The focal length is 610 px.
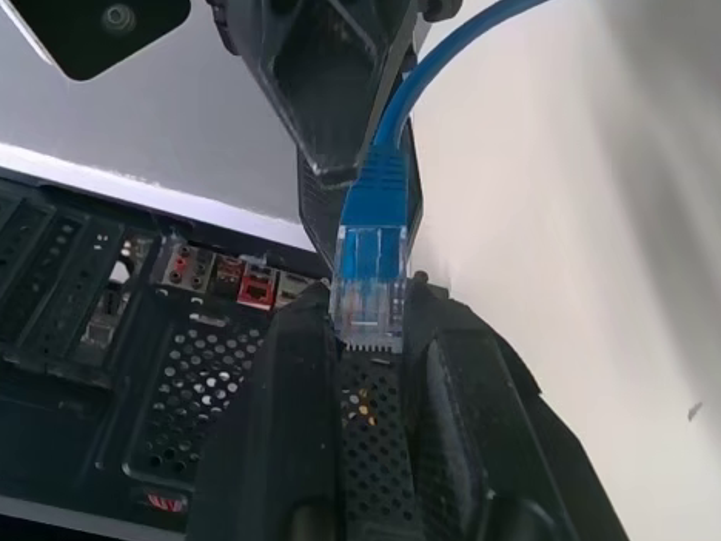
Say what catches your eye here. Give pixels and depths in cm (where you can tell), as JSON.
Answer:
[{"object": "thin bright blue ethernet cable", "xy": [373, 230]}, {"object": "pale tabletop", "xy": [653, 268], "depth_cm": 21.7}]

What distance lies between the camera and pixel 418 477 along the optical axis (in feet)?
0.26

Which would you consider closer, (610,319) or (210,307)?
(610,319)

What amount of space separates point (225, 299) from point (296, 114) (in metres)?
0.28

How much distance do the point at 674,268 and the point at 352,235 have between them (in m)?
0.16

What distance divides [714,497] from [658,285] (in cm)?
7.0

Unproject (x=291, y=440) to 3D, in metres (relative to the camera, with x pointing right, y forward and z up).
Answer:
(-0.007, 0.062, -0.017)

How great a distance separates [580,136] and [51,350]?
27.4 centimetres

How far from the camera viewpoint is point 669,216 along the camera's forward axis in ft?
0.71

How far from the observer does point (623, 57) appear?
265mm

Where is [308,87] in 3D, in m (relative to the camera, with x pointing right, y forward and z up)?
(-0.007, 0.078, 0.024)

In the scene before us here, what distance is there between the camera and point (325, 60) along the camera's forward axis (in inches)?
3.06

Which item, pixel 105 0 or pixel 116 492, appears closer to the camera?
pixel 105 0

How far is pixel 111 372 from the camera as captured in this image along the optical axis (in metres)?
0.29

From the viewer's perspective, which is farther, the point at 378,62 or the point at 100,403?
the point at 100,403

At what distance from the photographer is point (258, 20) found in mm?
79

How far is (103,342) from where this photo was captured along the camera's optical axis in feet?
1.00

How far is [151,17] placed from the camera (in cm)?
15.4
